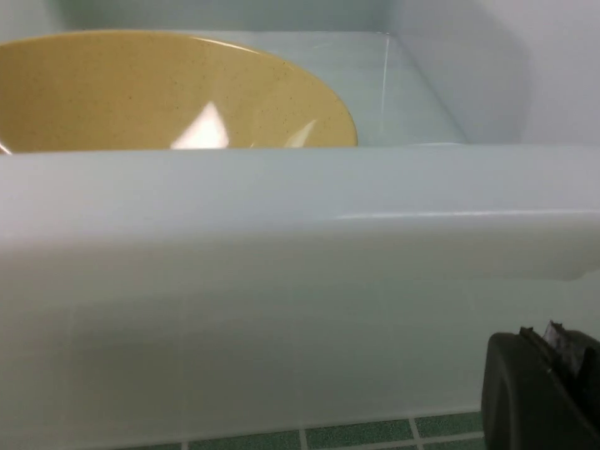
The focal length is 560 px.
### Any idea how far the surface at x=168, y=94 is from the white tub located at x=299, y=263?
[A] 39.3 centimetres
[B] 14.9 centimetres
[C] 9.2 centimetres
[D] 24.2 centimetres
D

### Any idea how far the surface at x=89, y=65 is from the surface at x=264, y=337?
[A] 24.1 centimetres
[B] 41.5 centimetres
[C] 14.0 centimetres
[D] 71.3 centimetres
A

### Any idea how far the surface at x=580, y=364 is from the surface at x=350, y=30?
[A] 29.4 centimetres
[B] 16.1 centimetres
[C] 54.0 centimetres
C

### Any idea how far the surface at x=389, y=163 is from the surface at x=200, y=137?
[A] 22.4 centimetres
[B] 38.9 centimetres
A

